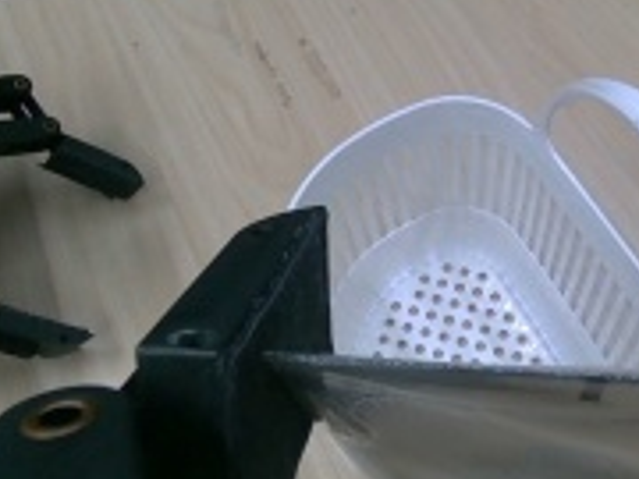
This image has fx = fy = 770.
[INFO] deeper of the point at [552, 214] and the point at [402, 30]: point at [402, 30]
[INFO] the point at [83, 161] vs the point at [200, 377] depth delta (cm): 31
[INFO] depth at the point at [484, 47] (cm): 43
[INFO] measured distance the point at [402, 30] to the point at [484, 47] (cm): 5
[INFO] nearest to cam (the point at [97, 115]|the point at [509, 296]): point at [509, 296]
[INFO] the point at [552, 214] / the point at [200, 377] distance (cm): 24
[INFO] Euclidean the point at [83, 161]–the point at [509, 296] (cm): 20
